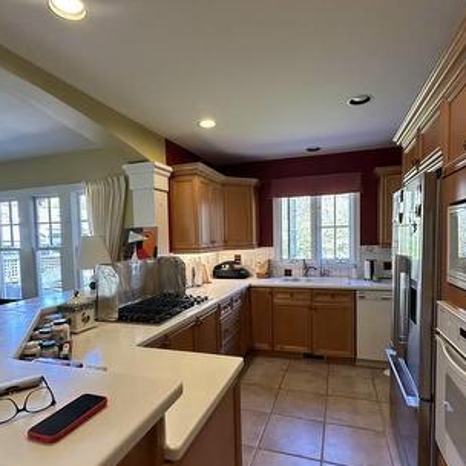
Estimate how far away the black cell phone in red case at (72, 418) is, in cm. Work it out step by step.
Endpoints: (33, 441), (102, 395)
Physical span: about 17.2 cm
Apparent span = sqrt((102 - 33)^2 + (441 - 395)^2) = 83 px
Focal length: about 320 px
Distance = focal length * physical span / apparent span = 320 * 17.2 / 83 = 66.3 cm
